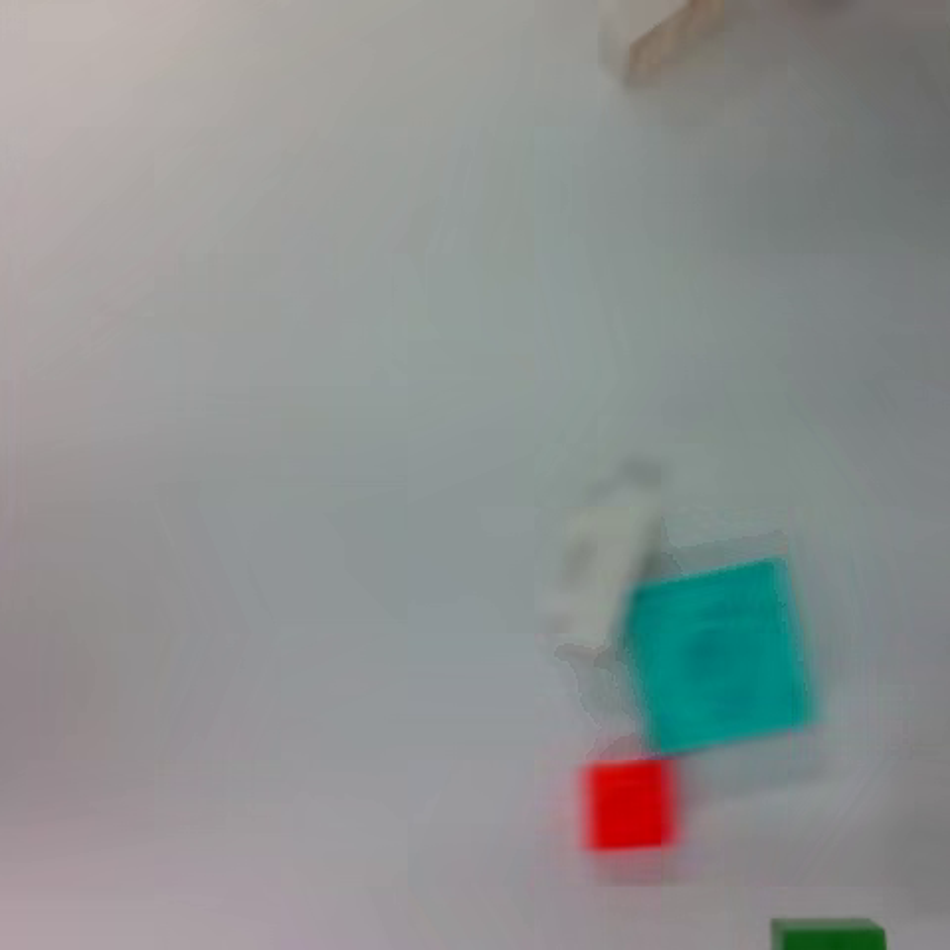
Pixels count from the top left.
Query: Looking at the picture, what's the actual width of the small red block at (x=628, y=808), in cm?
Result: It measures about 1.8 cm.
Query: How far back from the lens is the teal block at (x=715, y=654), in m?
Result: It's roughly 0.232 m from the lens.
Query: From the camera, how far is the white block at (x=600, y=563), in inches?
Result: Maybe 9.2 in.
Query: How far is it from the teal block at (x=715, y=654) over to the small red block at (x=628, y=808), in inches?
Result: My estimate is 1.3 in.
